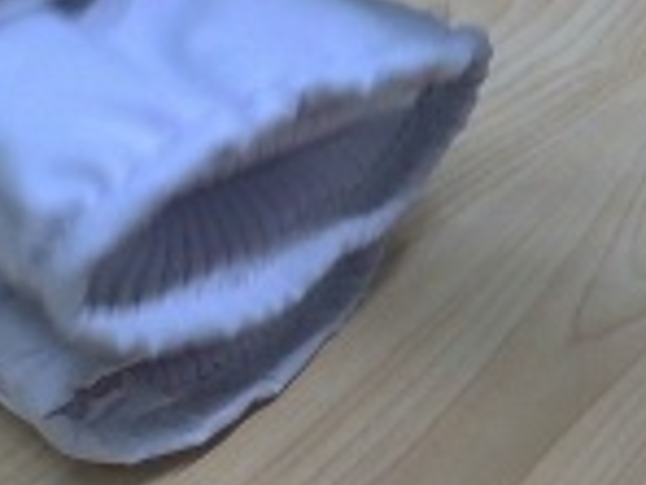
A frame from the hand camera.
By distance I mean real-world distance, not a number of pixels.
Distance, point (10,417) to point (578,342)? 12.0cm
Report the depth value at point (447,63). 19.2cm
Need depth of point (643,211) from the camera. 25.7cm
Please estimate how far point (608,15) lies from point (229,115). 25.6cm
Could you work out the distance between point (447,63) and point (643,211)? 9.1cm
